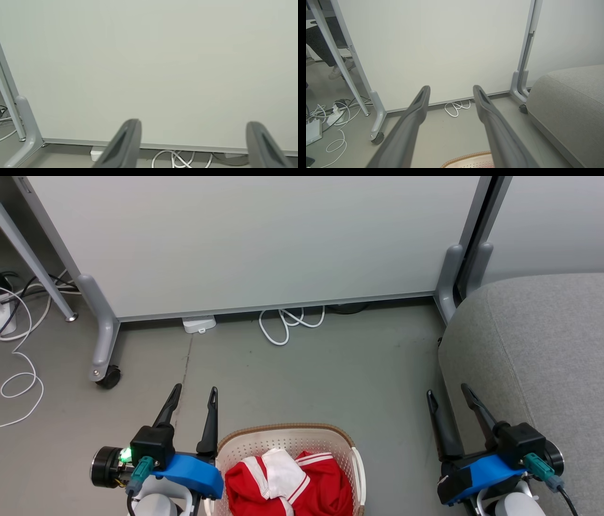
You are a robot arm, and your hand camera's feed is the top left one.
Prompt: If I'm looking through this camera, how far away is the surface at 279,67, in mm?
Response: Approx. 639 millimeters

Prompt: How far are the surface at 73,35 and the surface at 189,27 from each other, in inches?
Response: Approx. 12.8 inches

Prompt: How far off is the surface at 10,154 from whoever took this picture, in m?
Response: Approx. 1.080 meters

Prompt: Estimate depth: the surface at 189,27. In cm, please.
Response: Approx. 67.6 centimeters

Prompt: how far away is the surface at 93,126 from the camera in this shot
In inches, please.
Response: Approx. 35.7 inches

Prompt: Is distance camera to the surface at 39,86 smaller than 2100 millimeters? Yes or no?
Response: Yes

